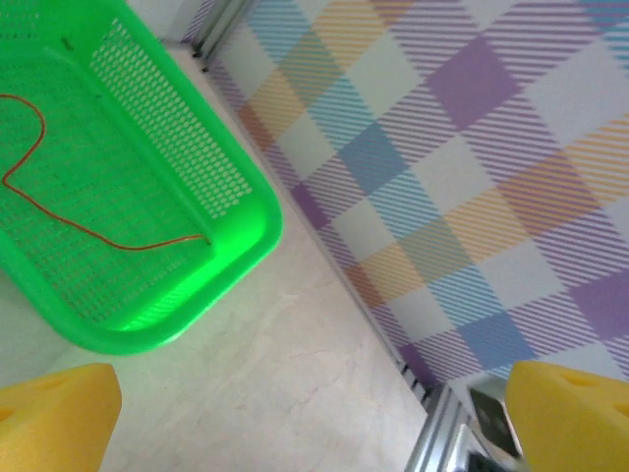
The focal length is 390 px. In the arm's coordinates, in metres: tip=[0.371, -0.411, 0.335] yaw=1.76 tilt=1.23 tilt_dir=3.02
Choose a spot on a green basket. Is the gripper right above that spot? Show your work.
Green basket: pixel (246, 226)
Where the gripper would land: below the picture
Offset right in the picture ~ 0.109 m
Offset up in the picture ~ 0.260 m
Picture right, in the arm's axes = (cos(yaw), sin(yaw)) = (cos(1.76), sin(1.76)) = (-0.188, 0.982)
Picture up, in the arm's axes = (-sin(yaw), cos(yaw)) = (-0.982, -0.188)
Move = offset right * picture right + offset up * picture up = 0.109 * (-0.188, 0.982) + 0.260 * (-0.982, -0.188) = (-0.276, 0.058) m
Target = tip + move = (0.371, -0.411) + (-0.276, 0.058) = (0.095, -0.353) m
Distance to move = sqrt((-0.276)**2 + 0.058**2) = 0.282 m
Lined up (within 0.02 m)? 0.282 >= 0.02, so no
